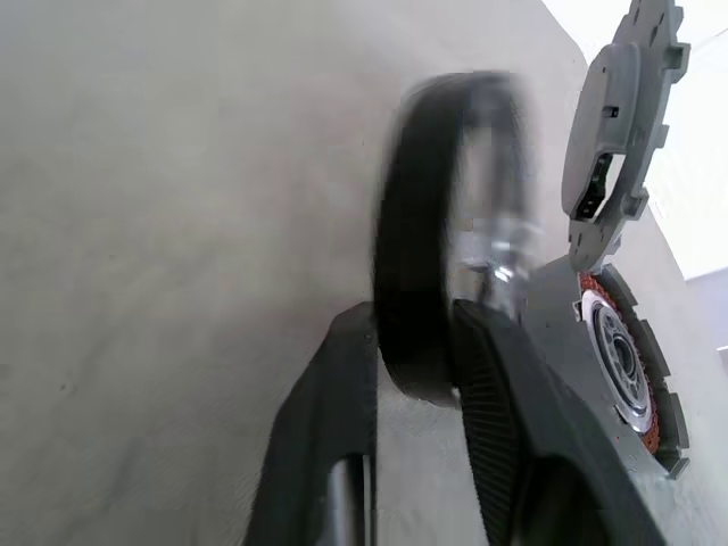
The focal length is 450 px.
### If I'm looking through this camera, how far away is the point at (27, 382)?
Seen from the camera, the point at (27, 382) lies at a depth of 7.3 centimetres.

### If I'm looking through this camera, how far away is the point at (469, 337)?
Seen from the camera, the point at (469, 337) lies at a depth of 8.1 centimetres.

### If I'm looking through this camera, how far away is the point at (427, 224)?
Seen from the camera, the point at (427, 224) lies at a depth of 8.8 centimetres.

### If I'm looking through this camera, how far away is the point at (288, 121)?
Seen from the camera, the point at (288, 121) lies at a depth of 14.0 centimetres.

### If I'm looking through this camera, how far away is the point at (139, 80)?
Seen from the camera, the point at (139, 80) lies at a depth of 10.9 centimetres.

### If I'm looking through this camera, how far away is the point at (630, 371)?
Seen from the camera, the point at (630, 371) lies at a depth of 17.8 centimetres.

